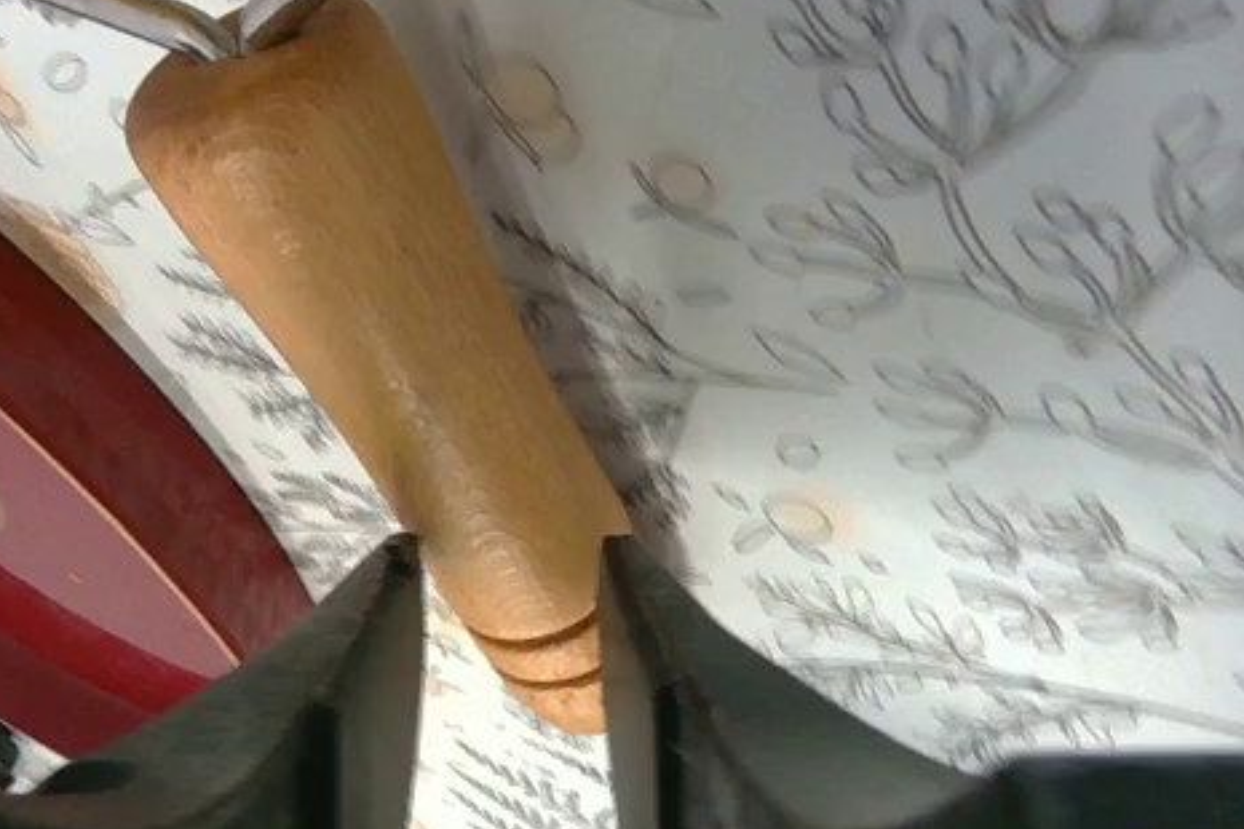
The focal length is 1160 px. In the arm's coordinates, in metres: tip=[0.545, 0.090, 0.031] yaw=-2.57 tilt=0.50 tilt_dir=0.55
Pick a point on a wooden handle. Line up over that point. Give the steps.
Wooden handle: pixel (282, 137)
Where the gripper would land: (510, 548)
Gap right in the image ≈ -0.023 m
Gap up in the image ≈ 0.059 m
Image right, in the arm's axes = (cos(yaw), sin(yaw)) = (cos(-2.57), sin(-2.57)) = (-0.841, -0.541)
Image up, in the arm's axes = (-sin(yaw), cos(yaw)) = (0.541, -0.841)
Move = gap right × image right + gap up × image up = -0.023 × (-0.841, -0.541) + 0.059 × (0.541, -0.841) = (0.051, -0.037) m
New position = tip + move = (0.545, 0.090) + (0.051, -0.037) = (0.596, 0.053) m
Length of the move = √(0.051² + (-0.037)²) = 0.063 m
Lined up already (within 0.02 m)? 0.063 ≥ 0.02, so no
